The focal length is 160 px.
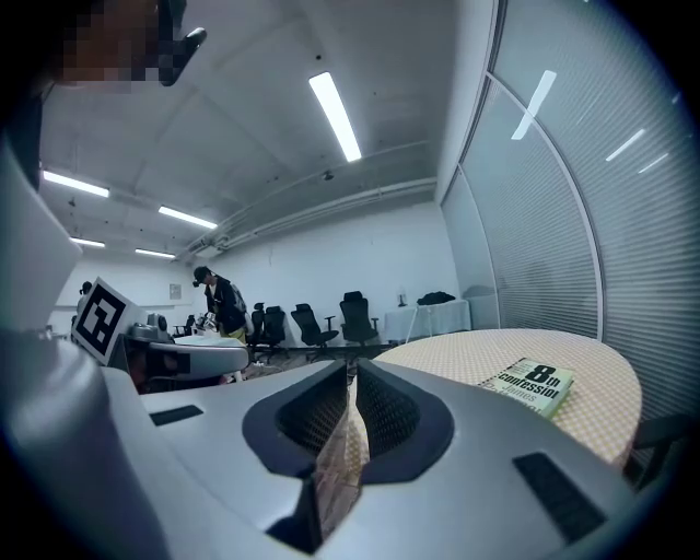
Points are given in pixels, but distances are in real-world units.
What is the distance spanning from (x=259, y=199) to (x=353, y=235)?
1.96 meters

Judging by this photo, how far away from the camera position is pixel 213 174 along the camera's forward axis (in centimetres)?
243.5

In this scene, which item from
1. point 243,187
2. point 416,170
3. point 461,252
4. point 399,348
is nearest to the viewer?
point 399,348

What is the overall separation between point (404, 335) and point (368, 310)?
3.051ft

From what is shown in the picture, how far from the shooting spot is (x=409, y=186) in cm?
246.5

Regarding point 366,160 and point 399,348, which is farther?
point 366,160

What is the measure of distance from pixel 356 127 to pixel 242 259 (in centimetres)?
415.0

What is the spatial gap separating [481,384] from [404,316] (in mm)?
1962

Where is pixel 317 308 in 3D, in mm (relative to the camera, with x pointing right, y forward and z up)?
(-683, 3321, -588)

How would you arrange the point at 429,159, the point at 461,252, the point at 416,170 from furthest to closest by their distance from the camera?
the point at 416,170, the point at 429,159, the point at 461,252

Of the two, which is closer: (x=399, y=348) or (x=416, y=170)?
(x=399, y=348)

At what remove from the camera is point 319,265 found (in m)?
3.39

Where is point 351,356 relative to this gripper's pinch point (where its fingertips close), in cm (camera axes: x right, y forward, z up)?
(1.4, 254.4, -122.5)

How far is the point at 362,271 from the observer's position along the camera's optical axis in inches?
122.52

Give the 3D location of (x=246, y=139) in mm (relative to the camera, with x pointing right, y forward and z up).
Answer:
(-1747, 1998, 2355)

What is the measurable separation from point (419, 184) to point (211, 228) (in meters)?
4.31

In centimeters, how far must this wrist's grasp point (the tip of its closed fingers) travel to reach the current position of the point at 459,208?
245.0

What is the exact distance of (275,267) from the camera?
3.73 metres

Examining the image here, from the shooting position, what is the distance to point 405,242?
290.3cm

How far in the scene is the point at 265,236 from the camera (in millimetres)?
3933

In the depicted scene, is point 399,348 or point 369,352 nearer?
point 399,348

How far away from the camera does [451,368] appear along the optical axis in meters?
0.52

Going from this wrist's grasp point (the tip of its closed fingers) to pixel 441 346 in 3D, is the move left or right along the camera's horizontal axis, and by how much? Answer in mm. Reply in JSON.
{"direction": "right", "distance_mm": 474}

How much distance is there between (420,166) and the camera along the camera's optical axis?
2685mm

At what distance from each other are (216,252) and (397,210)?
15.901 feet

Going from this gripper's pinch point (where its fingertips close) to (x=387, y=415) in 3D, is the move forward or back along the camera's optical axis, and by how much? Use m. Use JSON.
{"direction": "back", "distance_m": 0.039}

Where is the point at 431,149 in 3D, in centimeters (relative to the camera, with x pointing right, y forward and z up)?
(128.6, 210.1, 210.2)
